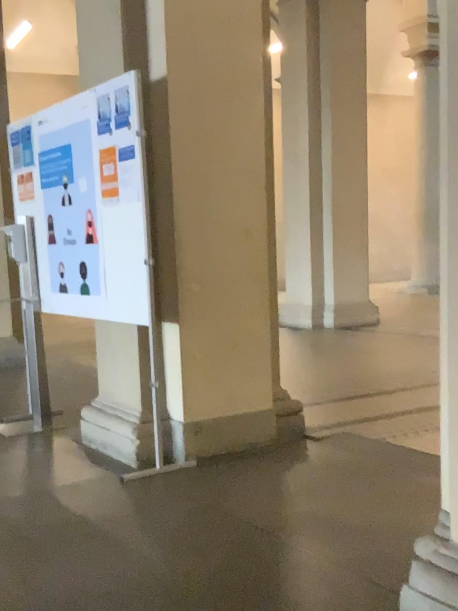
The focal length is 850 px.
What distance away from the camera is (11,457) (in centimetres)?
459

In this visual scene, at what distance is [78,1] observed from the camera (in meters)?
4.50

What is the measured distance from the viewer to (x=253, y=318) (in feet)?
14.7

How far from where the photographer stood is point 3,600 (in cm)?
268

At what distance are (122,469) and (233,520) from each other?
1035 mm

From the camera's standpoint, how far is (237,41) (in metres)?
4.35

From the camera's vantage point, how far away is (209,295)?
4322 mm

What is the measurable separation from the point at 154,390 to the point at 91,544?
1132 mm

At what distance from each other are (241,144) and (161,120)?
0.43 m

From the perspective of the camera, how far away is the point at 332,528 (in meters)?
3.29

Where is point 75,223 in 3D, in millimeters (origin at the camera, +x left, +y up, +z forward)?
(896, 476, 4913)

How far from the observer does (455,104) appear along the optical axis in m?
2.20

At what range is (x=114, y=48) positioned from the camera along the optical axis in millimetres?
4403

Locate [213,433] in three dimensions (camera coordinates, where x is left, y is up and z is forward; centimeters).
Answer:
(8, -67, 438)

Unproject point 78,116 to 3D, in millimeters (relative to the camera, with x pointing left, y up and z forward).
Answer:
(829, 1040, 4687)
